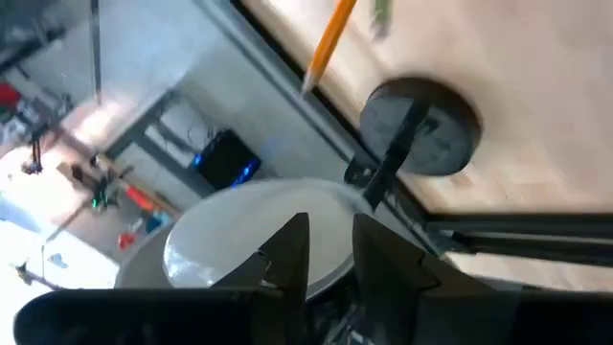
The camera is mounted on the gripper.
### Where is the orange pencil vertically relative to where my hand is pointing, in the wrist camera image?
2.8 in up.

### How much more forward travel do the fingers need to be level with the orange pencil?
2.3 in.

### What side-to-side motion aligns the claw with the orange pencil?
0.1 in to the right.

